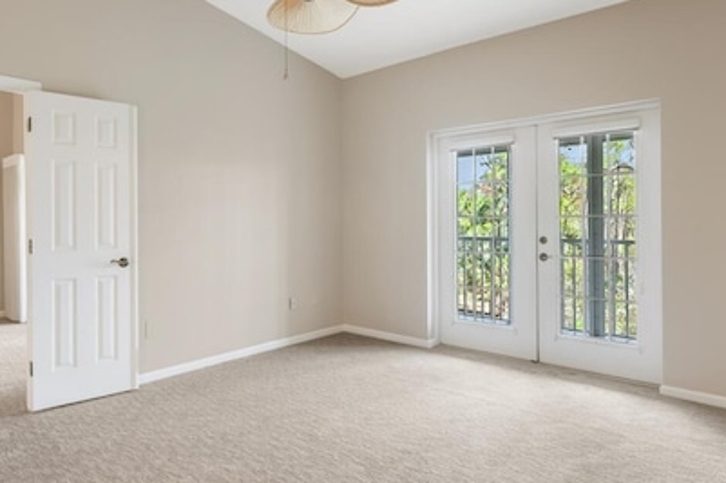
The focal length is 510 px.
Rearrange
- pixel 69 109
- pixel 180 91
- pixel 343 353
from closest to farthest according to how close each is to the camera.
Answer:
1. pixel 69 109
2. pixel 180 91
3. pixel 343 353

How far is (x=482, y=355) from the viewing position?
15.7 ft

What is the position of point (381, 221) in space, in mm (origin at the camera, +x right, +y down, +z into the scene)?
(182, -226, 5380)

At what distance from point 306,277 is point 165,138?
206 centimetres

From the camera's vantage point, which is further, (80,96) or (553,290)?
(553,290)

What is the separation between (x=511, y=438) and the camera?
9.93 feet

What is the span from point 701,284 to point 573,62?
6.16 ft

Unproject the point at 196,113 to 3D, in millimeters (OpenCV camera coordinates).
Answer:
(-1439, -1114, 4244)

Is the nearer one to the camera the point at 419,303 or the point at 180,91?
the point at 180,91

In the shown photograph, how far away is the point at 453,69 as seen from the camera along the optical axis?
15.5 feet

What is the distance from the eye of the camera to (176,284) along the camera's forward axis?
418cm

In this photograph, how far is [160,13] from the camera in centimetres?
393

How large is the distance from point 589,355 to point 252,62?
390cm

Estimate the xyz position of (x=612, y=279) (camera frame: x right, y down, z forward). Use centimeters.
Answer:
(195, 28, 409)

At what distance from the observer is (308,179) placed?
5.33m

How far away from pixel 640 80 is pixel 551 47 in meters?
0.75

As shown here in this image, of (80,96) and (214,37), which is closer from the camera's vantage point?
(80,96)

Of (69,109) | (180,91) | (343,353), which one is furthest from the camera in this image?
(343,353)

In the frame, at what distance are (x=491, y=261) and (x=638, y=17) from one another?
2284 mm

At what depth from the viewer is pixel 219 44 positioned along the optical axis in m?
4.38

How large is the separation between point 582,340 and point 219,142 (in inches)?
138

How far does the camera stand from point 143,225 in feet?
12.9

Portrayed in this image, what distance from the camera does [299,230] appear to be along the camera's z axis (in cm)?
526
